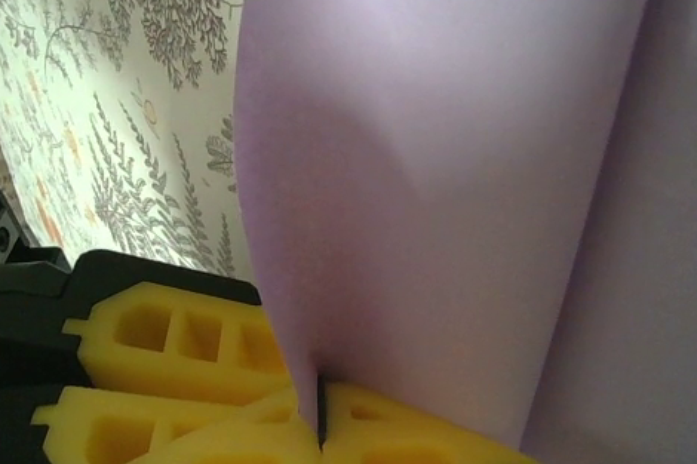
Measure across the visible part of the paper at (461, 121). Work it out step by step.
Actual size ~ 4.3 cm
Endpoints: (238, 87), (604, 143)
Apparent size = sqrt((604 - 238)**2 + (143 - 87)**2) = 370 px
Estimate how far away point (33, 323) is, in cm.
10.4
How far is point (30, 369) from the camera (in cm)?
10.5
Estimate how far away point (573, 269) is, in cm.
6.4
